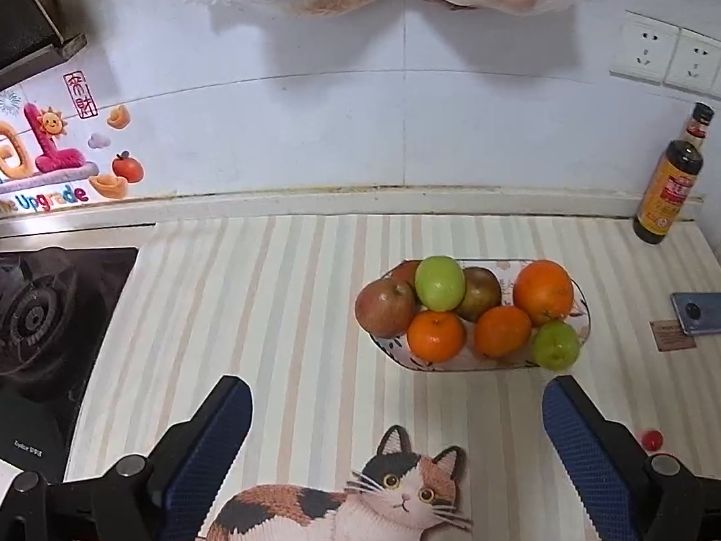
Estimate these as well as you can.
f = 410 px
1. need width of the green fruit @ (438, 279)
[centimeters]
5.5
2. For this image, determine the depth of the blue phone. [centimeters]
49.6
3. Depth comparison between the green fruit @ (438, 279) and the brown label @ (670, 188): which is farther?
brown label
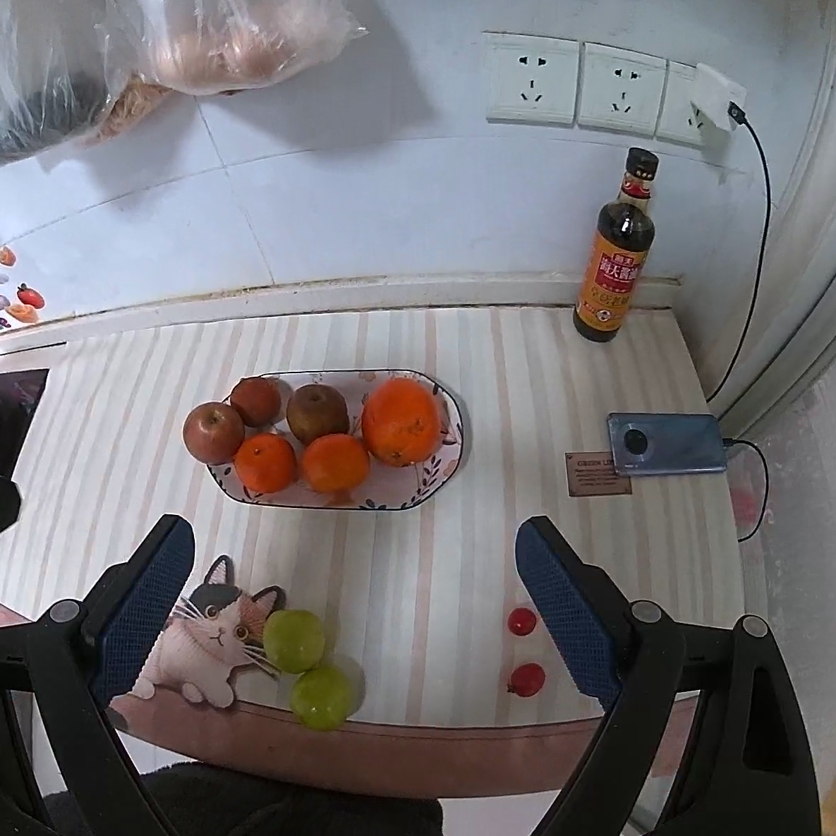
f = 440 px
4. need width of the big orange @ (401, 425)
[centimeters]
7.3
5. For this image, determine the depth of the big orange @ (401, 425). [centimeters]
38.8
